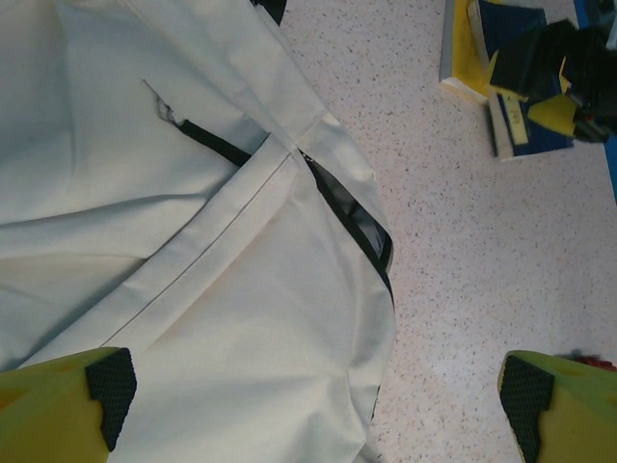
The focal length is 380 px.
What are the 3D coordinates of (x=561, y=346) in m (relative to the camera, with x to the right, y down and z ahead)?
(0.315, 0.144, 0.462)

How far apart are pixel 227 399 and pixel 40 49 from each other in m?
0.233

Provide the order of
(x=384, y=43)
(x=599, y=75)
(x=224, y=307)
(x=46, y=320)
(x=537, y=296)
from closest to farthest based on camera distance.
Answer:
(x=46, y=320), (x=224, y=307), (x=599, y=75), (x=384, y=43), (x=537, y=296)

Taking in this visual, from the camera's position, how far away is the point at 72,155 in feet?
0.667

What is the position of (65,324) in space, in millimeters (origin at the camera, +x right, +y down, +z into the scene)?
(-132, 51, 202)

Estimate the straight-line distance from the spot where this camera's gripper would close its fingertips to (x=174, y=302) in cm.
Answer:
15.4

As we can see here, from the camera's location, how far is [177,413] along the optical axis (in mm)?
236

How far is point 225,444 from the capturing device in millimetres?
247

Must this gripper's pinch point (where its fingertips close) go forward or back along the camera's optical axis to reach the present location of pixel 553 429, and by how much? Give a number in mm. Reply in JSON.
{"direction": "back", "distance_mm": 19}

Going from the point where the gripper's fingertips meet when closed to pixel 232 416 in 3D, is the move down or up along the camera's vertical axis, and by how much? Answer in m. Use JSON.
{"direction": "down", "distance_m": 0.089}

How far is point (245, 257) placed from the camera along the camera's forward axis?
25.0 centimetres

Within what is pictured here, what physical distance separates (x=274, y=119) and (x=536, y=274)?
37.7 centimetres

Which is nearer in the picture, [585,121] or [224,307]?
[224,307]

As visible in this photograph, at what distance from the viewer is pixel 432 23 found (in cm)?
43.1

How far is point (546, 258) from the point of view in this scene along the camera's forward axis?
1.540 ft

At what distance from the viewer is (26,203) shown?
193 mm

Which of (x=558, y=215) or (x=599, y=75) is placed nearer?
(x=599, y=75)

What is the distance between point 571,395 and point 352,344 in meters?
0.224

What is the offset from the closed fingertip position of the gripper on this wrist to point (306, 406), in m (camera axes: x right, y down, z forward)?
(-0.003, 0.089, 0.170)

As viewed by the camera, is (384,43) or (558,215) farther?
(558,215)

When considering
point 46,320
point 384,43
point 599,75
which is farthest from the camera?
point 384,43

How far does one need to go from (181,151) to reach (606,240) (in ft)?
1.942

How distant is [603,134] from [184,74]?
0.398 meters

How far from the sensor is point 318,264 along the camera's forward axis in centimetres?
27.7

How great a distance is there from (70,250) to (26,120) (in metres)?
0.076

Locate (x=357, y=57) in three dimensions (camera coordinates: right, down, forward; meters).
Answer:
(0.049, -0.176, 0.378)

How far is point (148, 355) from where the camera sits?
0.225m
